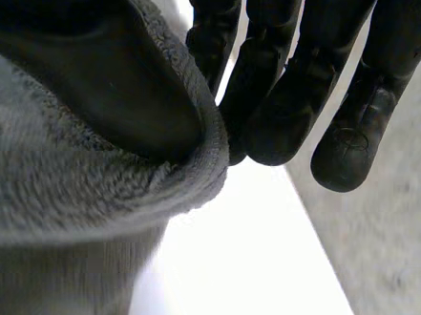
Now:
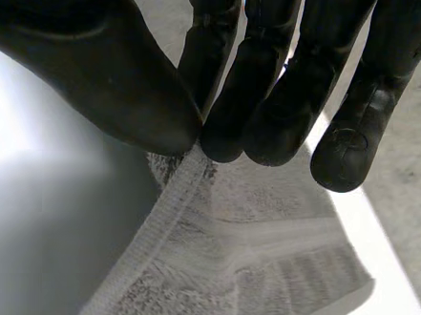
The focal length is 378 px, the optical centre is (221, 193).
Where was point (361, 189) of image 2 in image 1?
[344, 296]
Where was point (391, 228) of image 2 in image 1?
out of view
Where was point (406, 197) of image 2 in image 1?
[393, 309]
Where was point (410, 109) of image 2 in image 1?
[394, 212]
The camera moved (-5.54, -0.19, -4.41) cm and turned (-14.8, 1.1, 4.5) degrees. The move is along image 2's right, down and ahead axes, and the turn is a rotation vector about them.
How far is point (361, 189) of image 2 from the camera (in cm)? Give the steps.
Same point in image 1: (344, 296)
Lens distortion: small
Corrected for the turn = (344, 296) rotated by (14.8, -1.1, -4.5) degrees = (336, 187)
Shift in x = 336 - 361 = -25 px
Pixels from centre = 336 - 221 = 115 px
Depth = (focal length * move right - pixels from centre * move ahead) / shift = (378 * (-5.54) - 115 * (-4.41)) / (-25) = (-2094.12 - (-507.15)) / (-25) = -1586.97 / (-25) = 63.5 cm
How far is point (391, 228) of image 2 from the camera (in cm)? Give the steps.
Same point in image 1: out of view, so can't triangulate
Estimated depth ≈ 60.8 cm
